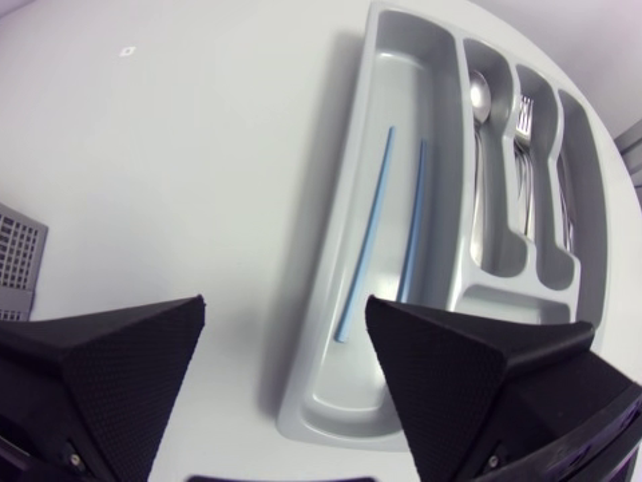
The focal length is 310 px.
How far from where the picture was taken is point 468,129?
7.63 inches

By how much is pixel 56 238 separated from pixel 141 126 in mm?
129

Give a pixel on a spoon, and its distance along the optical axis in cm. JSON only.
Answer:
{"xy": [482, 94], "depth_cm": 24.7}

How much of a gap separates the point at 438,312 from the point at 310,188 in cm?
16.4

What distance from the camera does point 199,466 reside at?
168mm

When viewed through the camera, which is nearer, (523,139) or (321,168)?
(321,168)

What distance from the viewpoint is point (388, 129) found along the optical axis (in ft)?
0.81

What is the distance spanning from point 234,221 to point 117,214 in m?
0.10

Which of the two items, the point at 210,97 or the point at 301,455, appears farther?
the point at 210,97

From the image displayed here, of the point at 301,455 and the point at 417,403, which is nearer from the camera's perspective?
the point at 417,403

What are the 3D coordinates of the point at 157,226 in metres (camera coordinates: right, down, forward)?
(-0.123, -0.010, 0.206)

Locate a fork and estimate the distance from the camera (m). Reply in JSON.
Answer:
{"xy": [527, 127], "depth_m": 0.258}

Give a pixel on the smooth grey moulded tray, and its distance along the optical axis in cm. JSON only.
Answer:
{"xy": [328, 403], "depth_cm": 19.0}

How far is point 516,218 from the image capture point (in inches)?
8.44

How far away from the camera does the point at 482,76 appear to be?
0.811 ft

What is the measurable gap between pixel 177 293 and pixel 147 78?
0.715ft

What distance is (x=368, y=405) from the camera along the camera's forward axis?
19.3cm

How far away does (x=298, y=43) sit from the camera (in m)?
0.26

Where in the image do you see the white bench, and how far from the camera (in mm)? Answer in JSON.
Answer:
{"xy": [142, 161], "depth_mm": 217}

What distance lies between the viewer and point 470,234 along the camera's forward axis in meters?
0.18

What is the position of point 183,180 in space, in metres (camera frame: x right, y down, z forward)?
(-0.106, -0.047, 0.217)
